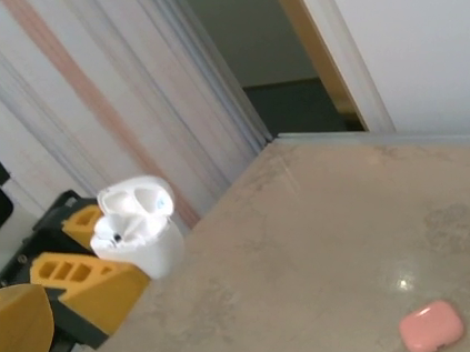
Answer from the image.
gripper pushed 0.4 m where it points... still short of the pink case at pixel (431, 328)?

no

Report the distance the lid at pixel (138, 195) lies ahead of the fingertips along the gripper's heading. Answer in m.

0.121 m

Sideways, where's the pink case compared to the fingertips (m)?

0.162 m to the right

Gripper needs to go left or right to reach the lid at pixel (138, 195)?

left

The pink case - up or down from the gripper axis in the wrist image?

down

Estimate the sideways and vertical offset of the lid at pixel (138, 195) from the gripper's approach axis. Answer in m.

0.068 m to the left; 0.051 m down

